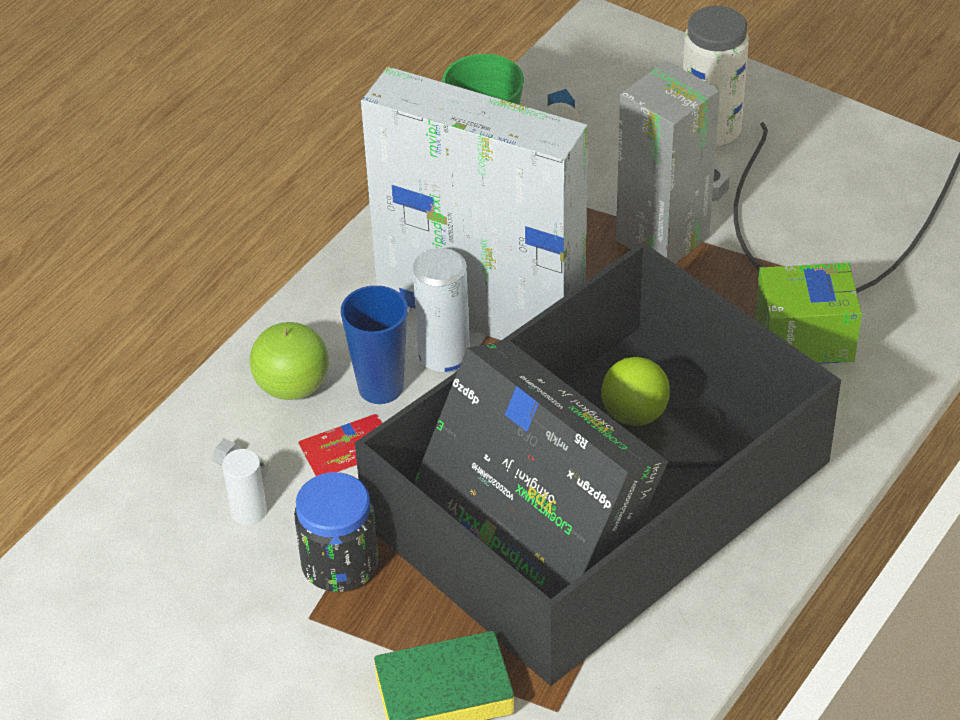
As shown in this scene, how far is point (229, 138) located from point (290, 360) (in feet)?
4.58

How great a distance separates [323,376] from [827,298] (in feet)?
1.68

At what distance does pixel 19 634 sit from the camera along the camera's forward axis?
2030 mm

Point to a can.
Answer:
(441, 308)

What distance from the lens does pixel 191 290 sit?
327.2 cm

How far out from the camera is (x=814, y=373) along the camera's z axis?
2.07m

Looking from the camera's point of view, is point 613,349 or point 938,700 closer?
point 938,700

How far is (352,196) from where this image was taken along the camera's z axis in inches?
133.96

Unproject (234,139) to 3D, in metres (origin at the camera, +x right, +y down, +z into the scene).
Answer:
(-0.393, -0.353, 3.500)

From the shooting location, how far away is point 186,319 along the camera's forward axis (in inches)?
127.21

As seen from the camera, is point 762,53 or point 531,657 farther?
point 762,53

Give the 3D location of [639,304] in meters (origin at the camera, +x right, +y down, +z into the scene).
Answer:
(0.163, -0.057, 2.240)

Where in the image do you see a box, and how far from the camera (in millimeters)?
(812, 309), 2184 millimeters

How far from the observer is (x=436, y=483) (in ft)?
6.75

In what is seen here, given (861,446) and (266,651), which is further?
(861,446)

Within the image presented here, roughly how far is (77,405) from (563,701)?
1348mm

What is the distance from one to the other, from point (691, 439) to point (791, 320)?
0.16m

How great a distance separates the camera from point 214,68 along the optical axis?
3621 millimetres

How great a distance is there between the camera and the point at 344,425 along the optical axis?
219.3 centimetres
